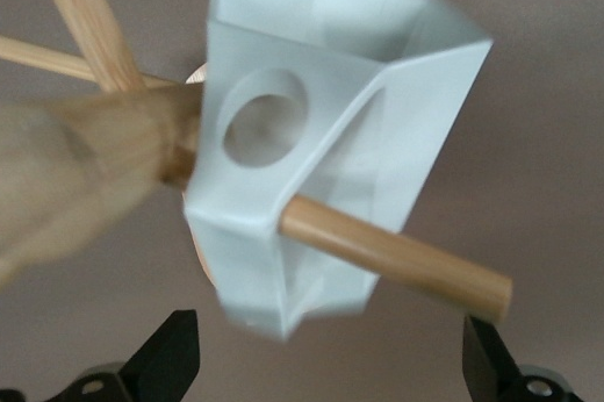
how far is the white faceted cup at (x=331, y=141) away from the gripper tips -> 9.3 cm
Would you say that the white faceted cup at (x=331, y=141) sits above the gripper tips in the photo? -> yes
